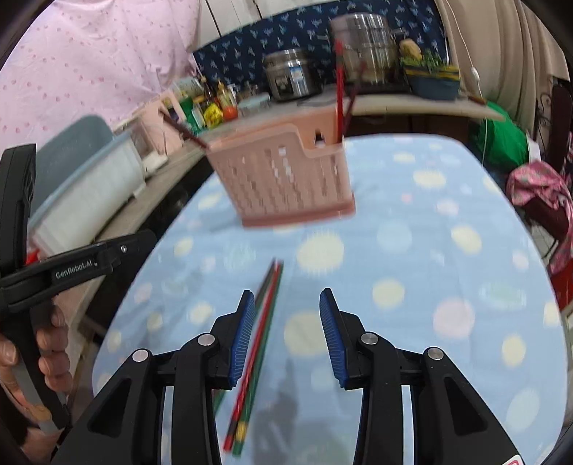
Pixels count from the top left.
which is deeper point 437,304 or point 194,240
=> Farther: point 194,240
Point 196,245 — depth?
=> Looks like 38.0 centimetres.
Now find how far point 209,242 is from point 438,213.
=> Around 36.6 centimetres.
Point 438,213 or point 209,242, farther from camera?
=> point 209,242
